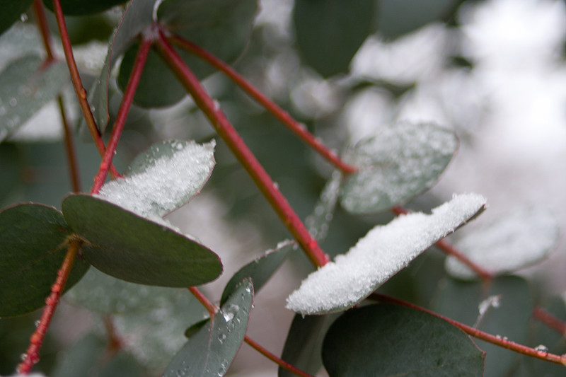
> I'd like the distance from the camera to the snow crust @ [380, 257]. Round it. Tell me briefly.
From where the picture was taken, the snow crust @ [380, 257] is about 12 cm away.
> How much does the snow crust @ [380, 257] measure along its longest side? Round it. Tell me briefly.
From one end to the other, the snow crust @ [380, 257] is roughly 4 cm.
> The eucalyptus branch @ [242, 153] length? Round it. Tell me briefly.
The actual length of the eucalyptus branch @ [242, 153] is close to 6 cm.
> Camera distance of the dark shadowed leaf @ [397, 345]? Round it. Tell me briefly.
The distance from the camera to the dark shadowed leaf @ [397, 345] is 12 cm.
